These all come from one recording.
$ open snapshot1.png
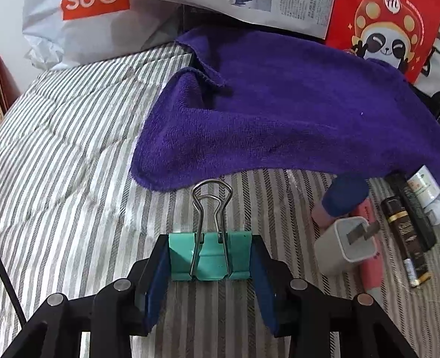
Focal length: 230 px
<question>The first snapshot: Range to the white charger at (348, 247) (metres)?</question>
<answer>approx. 0.105 m</answer>
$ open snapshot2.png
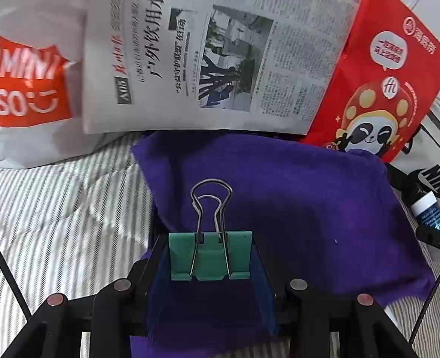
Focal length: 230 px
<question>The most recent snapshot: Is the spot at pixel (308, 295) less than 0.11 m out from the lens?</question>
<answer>yes</answer>
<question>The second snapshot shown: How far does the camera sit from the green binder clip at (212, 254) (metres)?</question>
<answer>approx. 0.110 m</answer>
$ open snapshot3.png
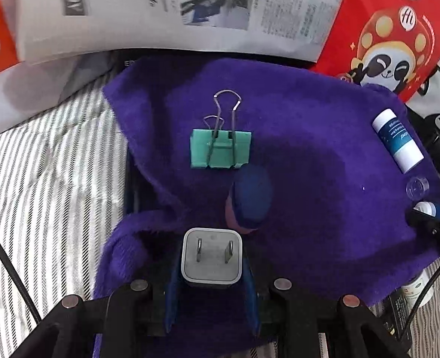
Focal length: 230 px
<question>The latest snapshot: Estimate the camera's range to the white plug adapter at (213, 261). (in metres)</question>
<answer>approx. 0.097 m</answer>
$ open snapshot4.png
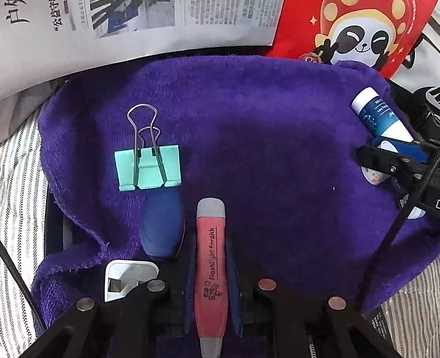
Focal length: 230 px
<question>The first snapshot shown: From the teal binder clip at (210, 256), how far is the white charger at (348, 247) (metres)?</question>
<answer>approx. 0.074 m</answer>
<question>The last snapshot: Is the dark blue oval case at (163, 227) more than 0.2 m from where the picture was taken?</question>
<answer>no</answer>
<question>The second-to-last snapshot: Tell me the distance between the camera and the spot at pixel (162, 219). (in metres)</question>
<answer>approx. 0.116 m</answer>
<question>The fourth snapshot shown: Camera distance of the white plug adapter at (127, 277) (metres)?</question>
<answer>approx. 0.095 m</answer>
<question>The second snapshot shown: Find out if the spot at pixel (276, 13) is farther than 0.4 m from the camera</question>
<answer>no</answer>
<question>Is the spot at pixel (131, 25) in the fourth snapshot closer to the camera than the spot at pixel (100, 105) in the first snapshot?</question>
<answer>yes</answer>
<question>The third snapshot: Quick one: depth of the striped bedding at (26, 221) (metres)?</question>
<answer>approx. 0.119 m</answer>
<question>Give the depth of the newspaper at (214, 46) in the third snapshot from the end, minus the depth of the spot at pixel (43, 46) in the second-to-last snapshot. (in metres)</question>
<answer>0.124 m</answer>
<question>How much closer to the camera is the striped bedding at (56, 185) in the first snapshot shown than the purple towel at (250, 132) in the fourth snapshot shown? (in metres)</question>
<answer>0.040 m</answer>
